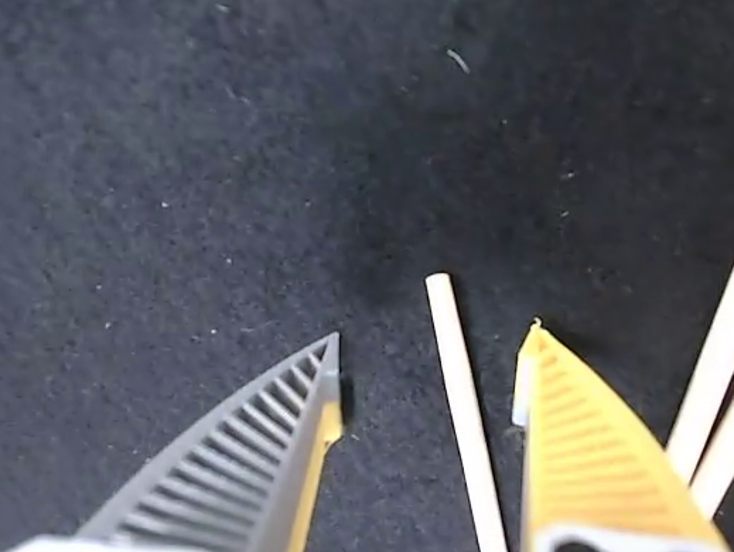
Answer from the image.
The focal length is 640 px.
camera depth of the surface at 463,347: 15 centimeters
camera depth of the surface at 451,521: 17 centimeters
camera depth of the surface at 676,360: 14 centimeters
camera depth of the surface at 320,207: 16 centimeters
